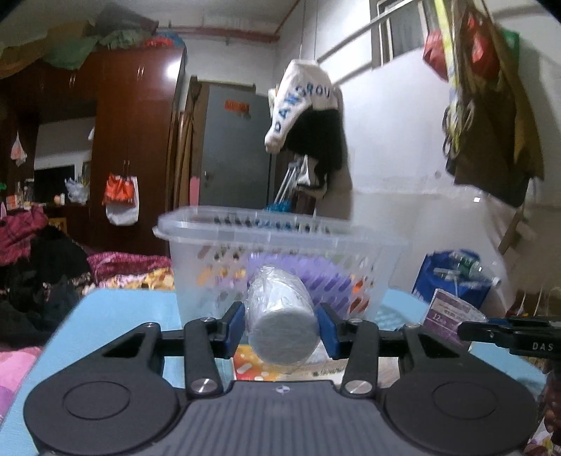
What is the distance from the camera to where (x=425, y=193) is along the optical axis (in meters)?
0.89

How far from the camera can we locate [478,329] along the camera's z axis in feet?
0.59

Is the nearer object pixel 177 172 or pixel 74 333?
pixel 74 333

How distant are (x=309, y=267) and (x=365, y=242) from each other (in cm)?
6.3

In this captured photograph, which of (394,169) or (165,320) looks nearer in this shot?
(165,320)

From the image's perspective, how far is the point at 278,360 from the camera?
0.14 m

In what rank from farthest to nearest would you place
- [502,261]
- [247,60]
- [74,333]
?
[247,60] > [502,261] > [74,333]

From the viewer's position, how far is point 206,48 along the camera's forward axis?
2.34 m

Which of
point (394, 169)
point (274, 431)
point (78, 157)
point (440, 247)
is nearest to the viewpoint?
point (274, 431)

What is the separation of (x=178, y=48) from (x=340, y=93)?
1.73 metres

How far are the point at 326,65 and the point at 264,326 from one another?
1956mm

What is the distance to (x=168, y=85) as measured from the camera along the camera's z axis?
6.309 feet

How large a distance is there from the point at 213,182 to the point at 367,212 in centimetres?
182.9

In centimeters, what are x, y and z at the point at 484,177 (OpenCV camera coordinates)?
(49.0, -17.4, 47.3)

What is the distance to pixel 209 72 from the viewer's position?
8.025ft

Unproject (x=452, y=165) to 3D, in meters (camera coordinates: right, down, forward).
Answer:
(0.441, -0.219, 0.547)

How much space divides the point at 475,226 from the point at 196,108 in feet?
9.18

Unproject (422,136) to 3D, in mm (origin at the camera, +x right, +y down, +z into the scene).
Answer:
(567, -456, 872)

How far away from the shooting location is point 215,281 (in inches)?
10.13

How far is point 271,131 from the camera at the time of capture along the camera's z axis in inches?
50.54

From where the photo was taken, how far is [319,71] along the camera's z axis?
1296 mm

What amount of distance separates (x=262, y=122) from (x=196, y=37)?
145.2 cm

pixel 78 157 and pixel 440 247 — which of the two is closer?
pixel 440 247
